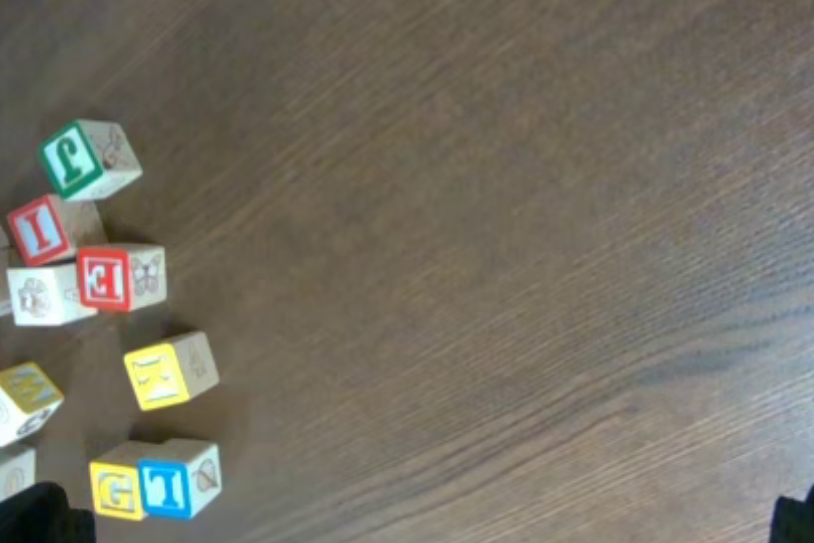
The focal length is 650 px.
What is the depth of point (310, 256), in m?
0.33
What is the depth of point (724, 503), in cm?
29.3
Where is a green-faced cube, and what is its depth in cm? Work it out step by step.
Pixel: (87, 155)
Edges: (49, 178), (127, 141)
Size in pixels = √((127 - 49)² + (178 - 141)²) = 86 px
Actual size ≈ 4.2 cm
Distance = focal length · actual size / size in pixels = 650 · 4.2 / 86 = 31.7 cm
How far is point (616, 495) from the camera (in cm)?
30.5
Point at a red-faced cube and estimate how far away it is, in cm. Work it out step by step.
Pixel: (117, 268)
Edges: (79, 277), (165, 277)
Size in pixels = 165 - 79 = 86 px
Actual size ≈ 4.1 cm
Distance = focal length · actual size / size in pixels = 650 · 4.1 / 86 = 31.0 cm
